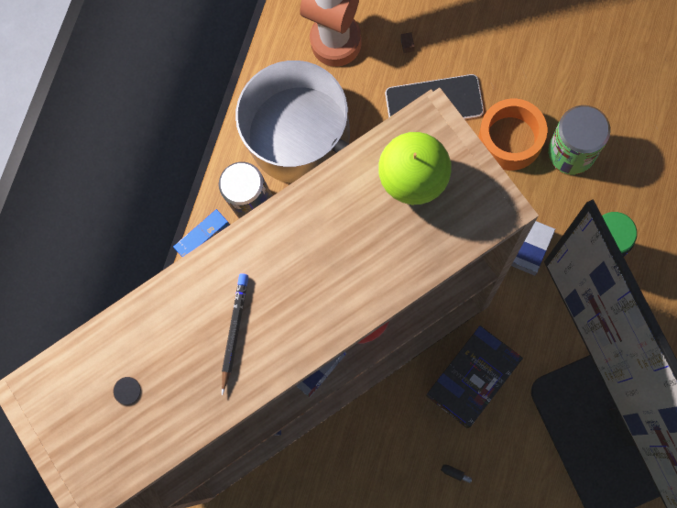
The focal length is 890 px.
Operator: So how far away from us is the can at (578, 139) in this picture? No need to be exact. Use a full sentence.
Robot: As far as I can tell, the can at (578, 139) is 4 ft from the camera.
Operator: At what distance from the camera does the pencil at (234, 329) appear? No need to be exact. Use a full sentence.
Robot: The distance from the camera to the pencil at (234, 329) is 3 ft.
Operator: distance from camera to the surface at (160, 331)? No need to be exact. Use a full sentence.
Robot: The estimated depth of the surface at (160, 331) from the camera is 3 ft.
Operator: In this photo, does the surface at (509, 169) lie less than 8.8 ft from the point the shot was taken from?
Robot: Yes.
Operator: Roughly how far is the can at (578, 139) from the pencil at (234, 329) in the actual scene? No need to be exact. Use a full sentence.
Robot: The can at (578, 139) and the pencil at (234, 329) are 2 ft apart.
Operator: Give the depth of the block at (407, 42) relative to the camera. No need to be exact. Use a full sentence.
Robot: In this image, the depth of the block at (407, 42) is roughly 5 ft.
Operator: Farther one, the surface at (597, 491) or the surface at (162, 262)? Use a full sentence.
Robot: Comparing the surface at (162, 262) and the surface at (597, 491), the more distant object is the surface at (162, 262).
Operator: How far does the surface at (579, 149) lie from the point of view of this shot? No need to be exact. Use a full sentence.
Robot: From the lens, the surface at (579, 149) is about 4 ft away.
